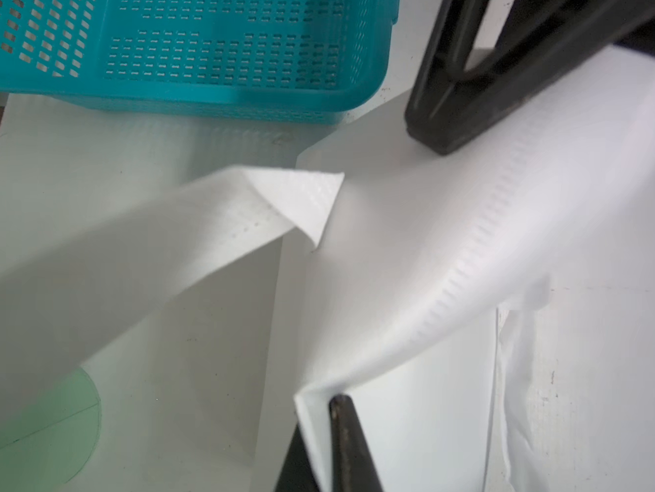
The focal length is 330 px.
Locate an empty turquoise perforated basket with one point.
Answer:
[172, 22]

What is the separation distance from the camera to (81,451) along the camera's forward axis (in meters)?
0.306

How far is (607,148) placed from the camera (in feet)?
0.229

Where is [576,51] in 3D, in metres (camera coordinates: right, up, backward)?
(0.049, 0.036, -0.062)

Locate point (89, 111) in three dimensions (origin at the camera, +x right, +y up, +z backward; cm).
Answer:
(-25.8, 13.7, -35.5)

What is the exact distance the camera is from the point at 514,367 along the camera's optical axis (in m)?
0.289

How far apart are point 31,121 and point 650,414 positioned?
65.0 cm

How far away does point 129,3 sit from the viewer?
0.360 meters

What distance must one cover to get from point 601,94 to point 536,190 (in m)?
0.024

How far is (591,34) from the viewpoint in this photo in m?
0.061

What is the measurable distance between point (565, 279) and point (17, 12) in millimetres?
543

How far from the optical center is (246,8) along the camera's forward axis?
344 millimetres

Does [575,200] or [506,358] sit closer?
[575,200]

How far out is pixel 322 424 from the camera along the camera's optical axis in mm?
75

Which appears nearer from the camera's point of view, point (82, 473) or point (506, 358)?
point (506, 358)

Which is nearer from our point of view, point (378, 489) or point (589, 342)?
point (378, 489)

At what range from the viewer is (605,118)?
0.069 metres

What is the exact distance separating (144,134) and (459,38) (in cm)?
35.8
